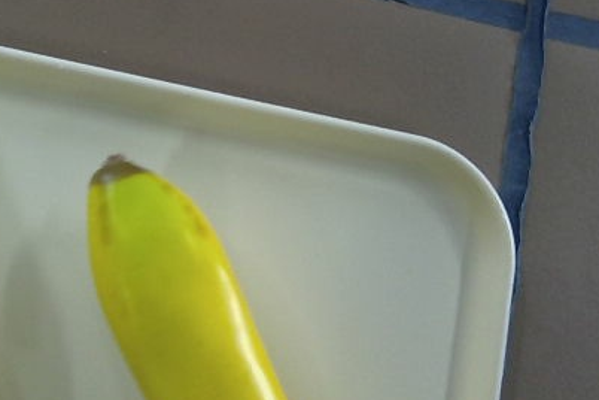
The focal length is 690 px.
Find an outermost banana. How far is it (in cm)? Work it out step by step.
Pixel: (188, 336)
Endpoints: (121, 351), (244, 298)
Size in the image = √((244 − 121)² + (351 − 298)²) = 134 px
True size ≈ 3.4 cm
Distance from the camera = focal length × true size / size in the image = 690 × 3.4 / 134 = 17.5 cm
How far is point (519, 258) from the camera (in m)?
0.220
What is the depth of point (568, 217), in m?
0.223
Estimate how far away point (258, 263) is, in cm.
21.1
